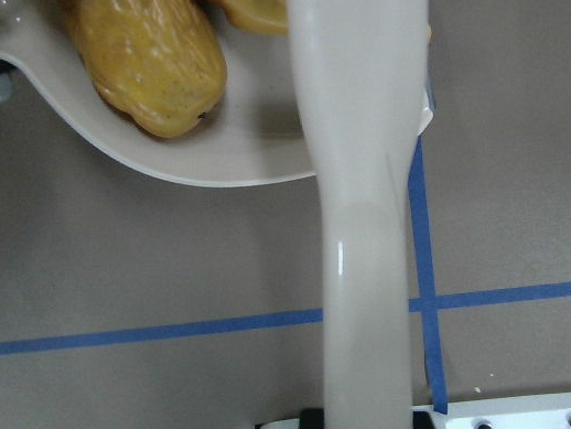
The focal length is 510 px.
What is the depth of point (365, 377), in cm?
13.4
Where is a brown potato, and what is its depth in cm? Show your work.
Pixel: (146, 42)
Edges: (91, 77), (200, 10)
Apparent size = √((200 − 91)² + (77 − 10)²) = 128 px
Actual size ≈ 5.8 cm
Depth = focal length × actual size / apparent size = 510 × 5.8 / 128 = 23.1 cm
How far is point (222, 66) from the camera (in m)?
0.243
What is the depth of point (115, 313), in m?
0.340
